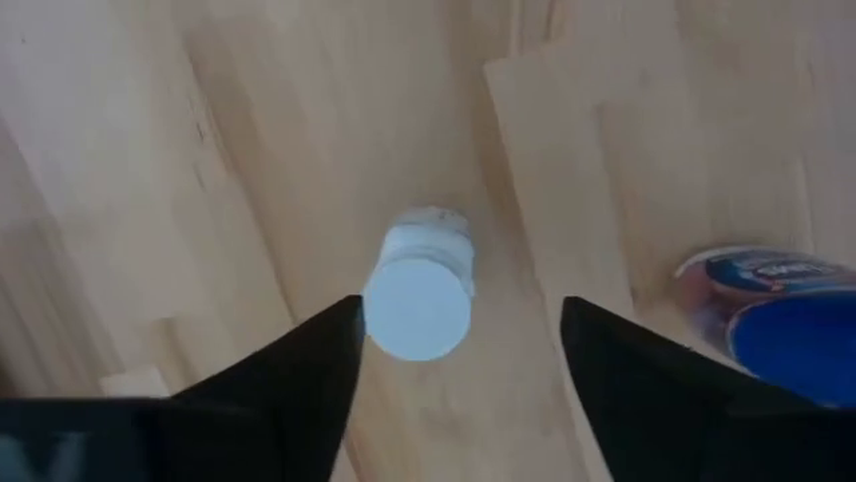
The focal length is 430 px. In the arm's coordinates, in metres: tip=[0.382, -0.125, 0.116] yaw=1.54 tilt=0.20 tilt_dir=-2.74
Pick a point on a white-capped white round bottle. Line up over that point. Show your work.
White-capped white round bottle: pixel (420, 289)
Spot straight below the gripper: (470, 293)
Offset right in the image ≈ -0.015 m
Offset up in the image ≈ 0.001 m
Image right, in the arm's axes = (cos(yaw), sin(yaw)) = (cos(1.54), sin(1.54)) = (0.031, 1.000)
Image up, in the arm's axes = (-sin(yaw), cos(yaw)) = (-1.000, 0.031)
Move = offset right × image right + offset up × image up = -0.015 × (0.031, 1.000) + 0.001 × (-1.000, 0.031) = (-0.001, -0.015) m
Target = tip + move = (0.382, -0.125) + (-0.001, -0.015) = (0.381, -0.140) m
Distance to move = √((-0.001)² + (-0.015)²) = 0.015 m
Lined up before the move (within 0.02 m)? 0.015 < 0.02, so yes
